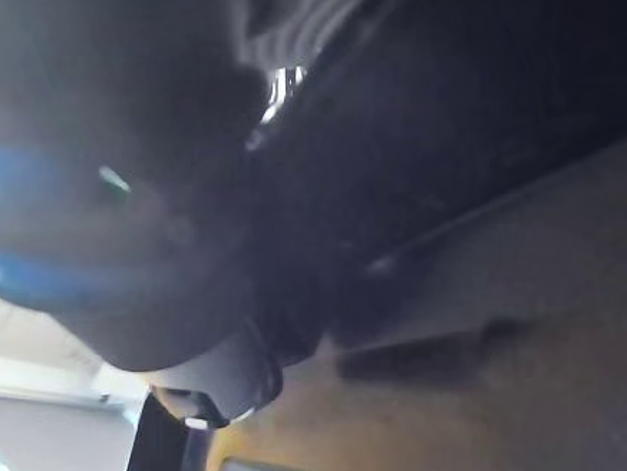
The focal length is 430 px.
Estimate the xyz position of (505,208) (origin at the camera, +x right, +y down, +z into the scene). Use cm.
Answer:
(3.1, -0.4, 7.3)

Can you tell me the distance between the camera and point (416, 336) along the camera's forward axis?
8.1cm

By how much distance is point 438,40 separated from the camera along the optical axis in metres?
0.068

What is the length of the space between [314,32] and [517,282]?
49 mm

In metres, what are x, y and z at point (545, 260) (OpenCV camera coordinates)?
(0.034, 0.004, 0.065)

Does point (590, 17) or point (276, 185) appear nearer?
point (590, 17)

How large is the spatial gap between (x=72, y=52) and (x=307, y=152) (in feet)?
0.143

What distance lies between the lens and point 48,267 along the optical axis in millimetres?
59

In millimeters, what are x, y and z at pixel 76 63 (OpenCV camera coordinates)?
(-26, -19, 49)

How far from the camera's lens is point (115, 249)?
0.060 metres

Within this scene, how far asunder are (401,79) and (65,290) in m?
0.061

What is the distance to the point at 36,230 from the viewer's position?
0.184 feet

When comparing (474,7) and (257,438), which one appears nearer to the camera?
(474,7)

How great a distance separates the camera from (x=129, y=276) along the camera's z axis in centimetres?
6.3

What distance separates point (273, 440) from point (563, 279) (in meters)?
0.084

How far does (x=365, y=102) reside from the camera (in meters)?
0.076

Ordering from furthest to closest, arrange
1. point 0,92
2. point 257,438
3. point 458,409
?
point 257,438
point 458,409
point 0,92

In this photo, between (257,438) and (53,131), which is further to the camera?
(257,438)

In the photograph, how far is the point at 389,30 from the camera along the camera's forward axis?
0.069 m

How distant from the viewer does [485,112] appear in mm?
71

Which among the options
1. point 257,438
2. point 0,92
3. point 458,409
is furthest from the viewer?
point 257,438

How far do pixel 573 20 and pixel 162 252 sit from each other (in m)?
0.062
